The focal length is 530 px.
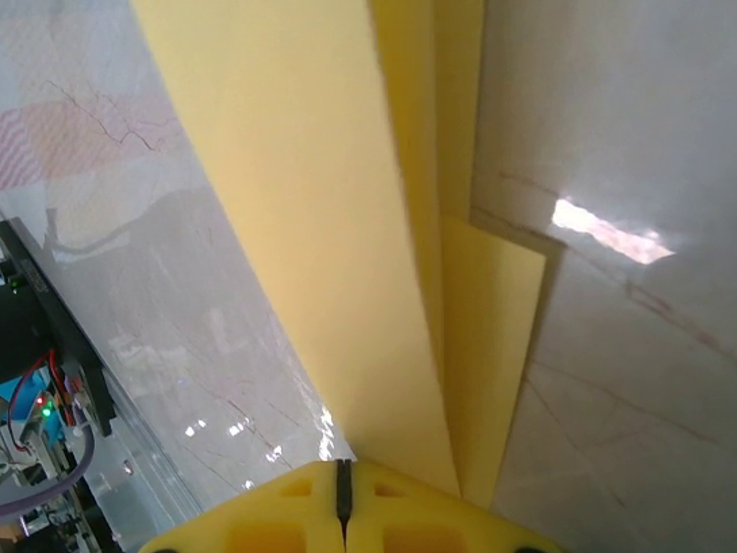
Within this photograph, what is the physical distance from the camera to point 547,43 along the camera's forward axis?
0.044m

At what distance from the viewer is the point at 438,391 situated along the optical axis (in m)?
0.065

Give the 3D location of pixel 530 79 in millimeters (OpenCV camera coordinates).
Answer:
(14, -17, 46)

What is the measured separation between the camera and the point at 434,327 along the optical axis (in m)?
0.062

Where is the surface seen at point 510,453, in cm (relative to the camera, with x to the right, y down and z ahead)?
(1.7, 2.1, 6.4)

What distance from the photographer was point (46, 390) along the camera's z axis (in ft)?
1.224

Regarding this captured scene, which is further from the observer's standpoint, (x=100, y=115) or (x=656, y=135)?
(x=100, y=115)

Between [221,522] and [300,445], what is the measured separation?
0.147 feet

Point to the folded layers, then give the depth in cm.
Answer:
(318,208), 6.4 cm

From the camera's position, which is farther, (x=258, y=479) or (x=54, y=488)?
(x=54, y=488)

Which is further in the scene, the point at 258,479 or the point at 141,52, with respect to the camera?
the point at 258,479

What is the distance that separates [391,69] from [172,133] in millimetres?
70

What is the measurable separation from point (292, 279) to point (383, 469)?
0.035 metres

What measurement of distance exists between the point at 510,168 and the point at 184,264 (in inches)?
3.78

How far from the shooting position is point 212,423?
0.516 feet

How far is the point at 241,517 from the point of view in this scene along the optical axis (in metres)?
0.069

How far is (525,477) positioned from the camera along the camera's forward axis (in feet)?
0.209

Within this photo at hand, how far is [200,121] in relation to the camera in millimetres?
72
